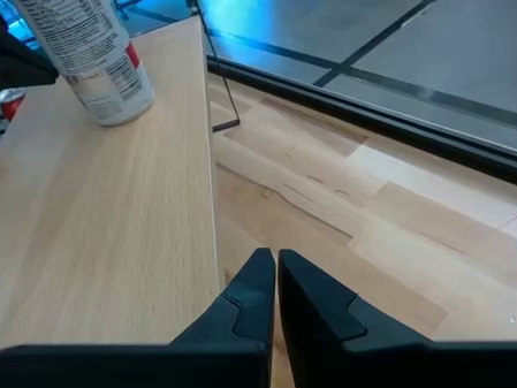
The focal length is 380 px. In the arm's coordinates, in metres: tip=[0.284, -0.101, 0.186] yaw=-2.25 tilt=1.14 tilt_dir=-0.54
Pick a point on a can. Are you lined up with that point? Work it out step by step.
Can: at (81, 33)
Going straight down, the gripper lands: below the image
Gap right in the image: about -0.114 m
Gap up in the image: about 0.183 m
Image right, in the arm's axes = (cos(yaw), sin(yaw)) = (cos(-2.25), sin(-2.25)) = (-0.628, -0.778)
Image up, in the arm's axes = (-sin(yaw), cos(yaw)) = (0.778, -0.628)
Move = gap right * image right + gap up * image up = -0.114 * (-0.628, -0.778) + 0.183 * (0.778, -0.628) = (0.214, -0.026) m
New position = tip + move = (0.284, -0.101) + (0.214, -0.026) = (0.498, -0.127) m
Length of the move = sqrt(0.214^2 + (-0.026)^2) = 0.216 m
Lined up (within 0.02 m)? 0.216 >= 0.02, so no
